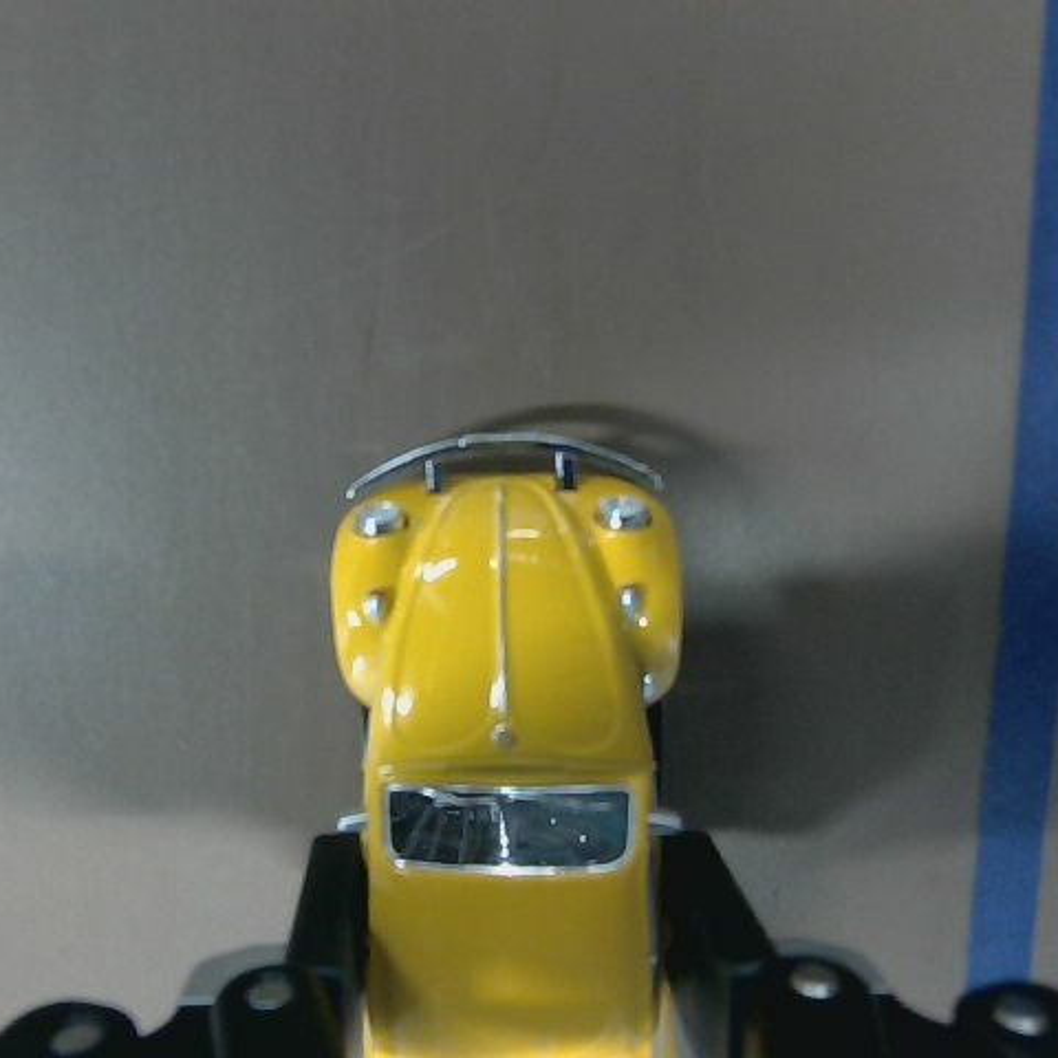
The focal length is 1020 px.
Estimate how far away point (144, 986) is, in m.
0.18
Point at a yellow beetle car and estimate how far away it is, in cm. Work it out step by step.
Position in the image: (508, 589)
Opposite edges: (366, 746), (650, 743)
Apparent size = √((650 - 366)² + (746 - 743)²) = 284 px
Actual size ≈ 3.5 cm
Depth = focal length × actual size / apparent size = 1020 × 3.5 / 284 = 12.6 cm
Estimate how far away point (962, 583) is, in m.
0.15
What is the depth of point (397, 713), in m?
0.13
